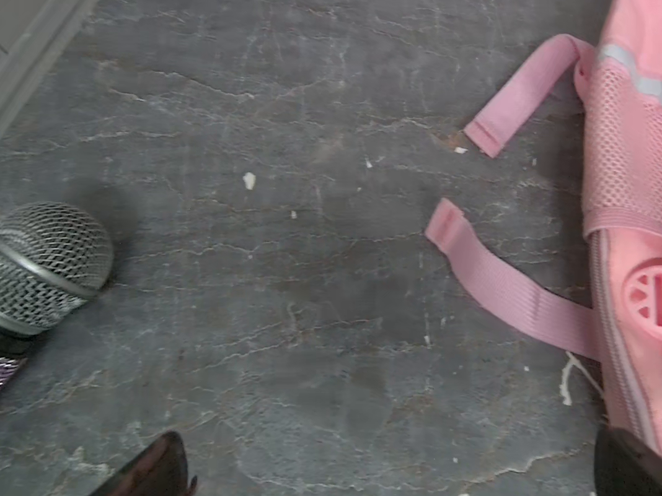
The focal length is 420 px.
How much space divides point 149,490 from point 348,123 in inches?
8.51

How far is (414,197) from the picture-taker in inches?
9.57

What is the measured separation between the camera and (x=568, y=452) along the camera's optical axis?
19.3cm

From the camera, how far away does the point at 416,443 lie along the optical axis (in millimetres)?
201

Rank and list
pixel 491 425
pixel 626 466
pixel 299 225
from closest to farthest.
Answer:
pixel 626 466 < pixel 491 425 < pixel 299 225

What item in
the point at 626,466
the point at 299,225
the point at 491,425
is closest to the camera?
the point at 626,466

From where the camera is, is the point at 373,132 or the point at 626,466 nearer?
the point at 626,466

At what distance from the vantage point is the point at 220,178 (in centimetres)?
25.8

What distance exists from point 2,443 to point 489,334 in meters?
0.238

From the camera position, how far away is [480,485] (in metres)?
0.193

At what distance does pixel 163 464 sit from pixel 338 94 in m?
0.227

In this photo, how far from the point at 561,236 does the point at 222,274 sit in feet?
0.639

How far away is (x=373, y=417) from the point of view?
207 millimetres

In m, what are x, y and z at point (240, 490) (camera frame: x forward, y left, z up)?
(0.204, 0.039, -0.104)

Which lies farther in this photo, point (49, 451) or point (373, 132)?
point (373, 132)

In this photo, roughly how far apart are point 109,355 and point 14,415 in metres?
0.045

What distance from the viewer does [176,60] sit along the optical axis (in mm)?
289

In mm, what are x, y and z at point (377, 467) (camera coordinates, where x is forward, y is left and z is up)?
(200, -23, -97)

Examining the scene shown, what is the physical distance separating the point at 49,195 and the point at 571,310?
29.9 centimetres

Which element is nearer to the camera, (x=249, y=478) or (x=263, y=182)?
(x=249, y=478)

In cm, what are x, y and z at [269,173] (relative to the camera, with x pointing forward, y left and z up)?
(25.6, 3.5, 4.2)

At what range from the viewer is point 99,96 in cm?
28.4

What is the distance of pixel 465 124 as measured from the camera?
0.840 ft
